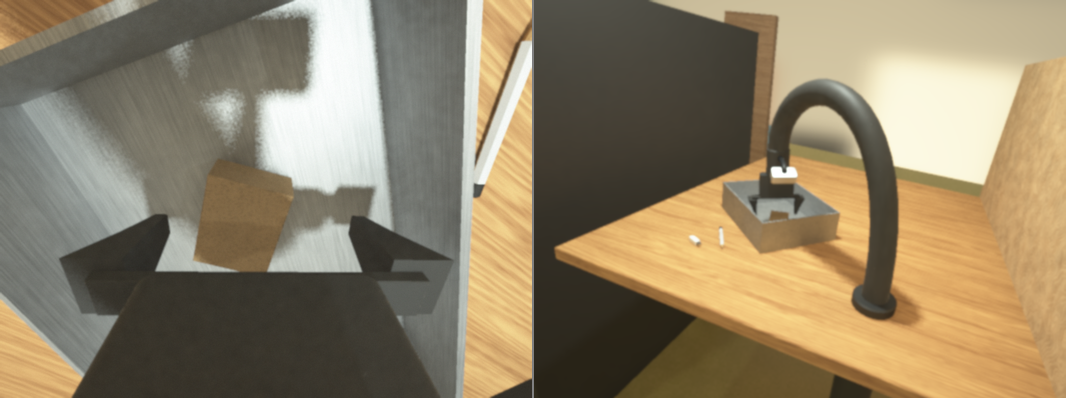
Question: How far is the bin at pixel x=254, y=99 from where the picture was taken? No need to be exact.
Answer: approx. 16 centimetres

Question: How far is it from the box at pixel x=242, y=217 over to the bin at pixel x=254, y=99? No need to be exact.
Answer: approx. 7 centimetres

Question: From where this photo was taken, how far away is the box at pixel x=242, y=217? No need to be exact.
Answer: approx. 17 centimetres

Question: Point x=172, y=60 and the pencil at pixel x=502, y=113: distance? No need to be exact.
Answer: approx. 20 centimetres

